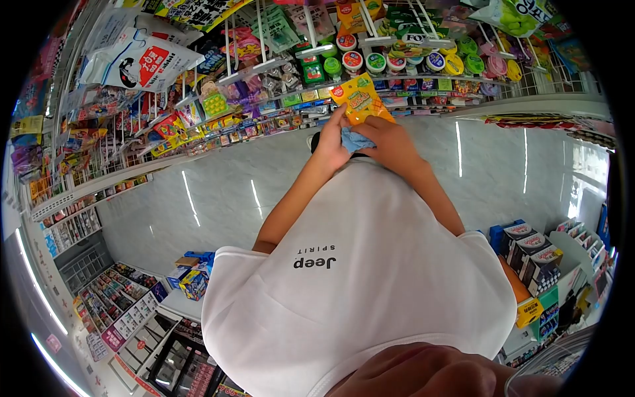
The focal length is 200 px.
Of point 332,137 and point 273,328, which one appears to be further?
point 332,137

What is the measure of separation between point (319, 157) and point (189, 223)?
6.993 feet

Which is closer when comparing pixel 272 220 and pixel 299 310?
pixel 299 310

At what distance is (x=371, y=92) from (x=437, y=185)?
23.6 cm

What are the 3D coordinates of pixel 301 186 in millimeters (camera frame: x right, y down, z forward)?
(-22, -30, 413)

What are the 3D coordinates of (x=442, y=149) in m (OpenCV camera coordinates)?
(0.920, -0.363, 1.185)

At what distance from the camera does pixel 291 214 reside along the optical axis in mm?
415

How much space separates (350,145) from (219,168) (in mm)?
1615

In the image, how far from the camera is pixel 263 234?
16.91 inches

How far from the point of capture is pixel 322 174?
1.336 ft

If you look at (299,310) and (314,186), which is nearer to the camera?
(299,310)

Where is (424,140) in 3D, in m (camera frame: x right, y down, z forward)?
(0.825, -0.438, 1.278)

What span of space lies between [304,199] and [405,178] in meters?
0.207

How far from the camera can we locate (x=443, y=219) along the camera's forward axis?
1.184 feet

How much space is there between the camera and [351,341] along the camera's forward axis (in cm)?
14.9

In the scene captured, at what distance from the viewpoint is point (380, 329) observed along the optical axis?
0.505 ft

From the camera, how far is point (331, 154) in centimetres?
39.1

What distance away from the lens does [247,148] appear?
1505 mm

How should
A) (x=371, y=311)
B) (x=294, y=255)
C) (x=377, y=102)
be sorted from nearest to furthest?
(x=371, y=311) < (x=294, y=255) < (x=377, y=102)

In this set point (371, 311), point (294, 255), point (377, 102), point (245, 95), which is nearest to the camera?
point (371, 311)

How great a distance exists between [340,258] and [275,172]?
1.393 m

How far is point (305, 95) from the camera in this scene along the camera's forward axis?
675 millimetres

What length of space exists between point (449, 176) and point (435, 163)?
0.514 feet
